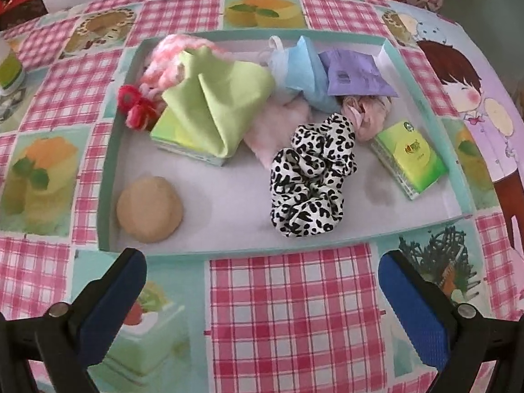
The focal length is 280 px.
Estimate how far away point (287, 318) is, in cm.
16.8
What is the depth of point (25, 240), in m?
0.180
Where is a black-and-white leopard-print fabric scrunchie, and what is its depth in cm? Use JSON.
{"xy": [309, 173], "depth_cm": 19.0}
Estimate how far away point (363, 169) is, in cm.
22.4
